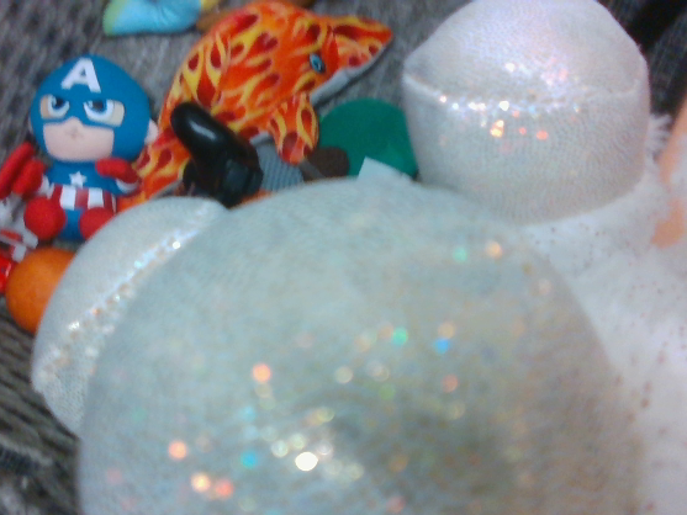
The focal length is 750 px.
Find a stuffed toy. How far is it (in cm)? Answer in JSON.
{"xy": [274, 58], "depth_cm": 63.0}
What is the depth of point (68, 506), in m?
0.385
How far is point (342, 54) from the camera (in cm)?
64.9
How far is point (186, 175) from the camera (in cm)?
66.3
